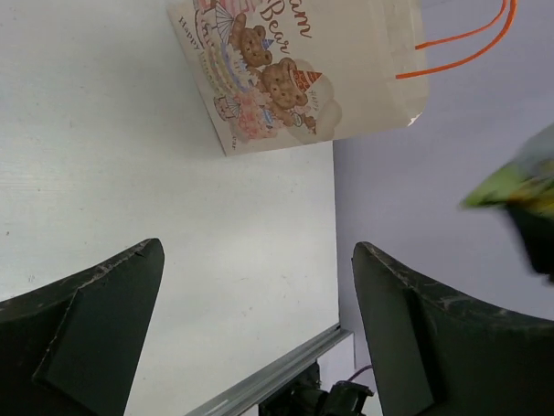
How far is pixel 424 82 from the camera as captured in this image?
46.4 centimetres

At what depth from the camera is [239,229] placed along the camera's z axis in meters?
0.559

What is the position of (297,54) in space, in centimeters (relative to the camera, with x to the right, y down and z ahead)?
(2.2, -16.5, 38.6)

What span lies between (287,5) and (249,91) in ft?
0.387

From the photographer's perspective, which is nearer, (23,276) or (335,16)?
(23,276)

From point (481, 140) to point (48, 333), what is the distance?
32.55 inches

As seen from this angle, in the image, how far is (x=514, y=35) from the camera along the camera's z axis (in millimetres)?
705

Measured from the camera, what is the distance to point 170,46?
45.9cm

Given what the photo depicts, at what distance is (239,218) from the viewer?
560mm

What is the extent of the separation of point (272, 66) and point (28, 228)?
0.299 meters

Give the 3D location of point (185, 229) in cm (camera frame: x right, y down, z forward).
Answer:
(-12.0, 2.9, 46.8)

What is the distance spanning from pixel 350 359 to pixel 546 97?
2.293 ft

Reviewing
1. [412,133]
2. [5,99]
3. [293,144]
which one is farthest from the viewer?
[412,133]

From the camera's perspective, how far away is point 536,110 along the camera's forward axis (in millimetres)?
685

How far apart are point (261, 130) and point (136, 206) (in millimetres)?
188

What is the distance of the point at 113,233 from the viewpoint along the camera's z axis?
383 millimetres

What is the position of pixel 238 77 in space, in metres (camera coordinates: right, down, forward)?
(-0.049, -0.163, 0.447)

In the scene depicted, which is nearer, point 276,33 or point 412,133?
point 276,33

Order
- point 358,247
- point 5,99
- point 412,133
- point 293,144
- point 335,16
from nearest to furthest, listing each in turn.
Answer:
point 358,247 → point 5,99 → point 335,16 → point 293,144 → point 412,133

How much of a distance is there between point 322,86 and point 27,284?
348 mm

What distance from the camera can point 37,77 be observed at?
32.5 centimetres

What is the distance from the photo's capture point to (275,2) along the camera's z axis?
36.9cm

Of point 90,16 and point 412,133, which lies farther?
point 412,133
